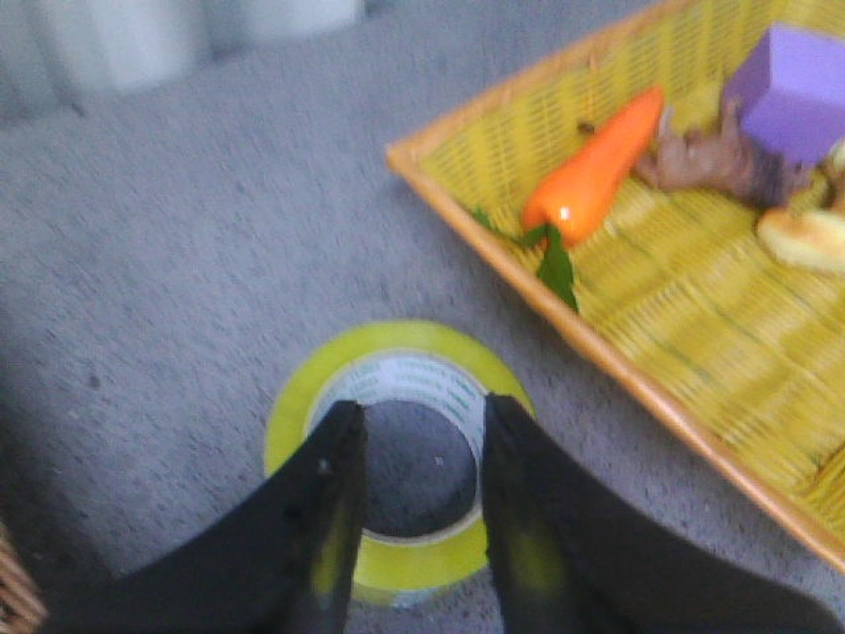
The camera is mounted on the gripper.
How much up-down offset separates the purple block at x=791, y=94 from the TCP's approach line in the tool frame? Answer: up: 0.045 metres
Would you say the purple block at x=791, y=94 is left or right of the gripper? Answer: right
Would a 0.091 metres advance of the TCP along its approach vector fall short of the tape at x=398, y=338? Answer: yes
how far is the purple block at x=791, y=94 in front of gripper along the direction its pointing Answer: ~0.299 metres
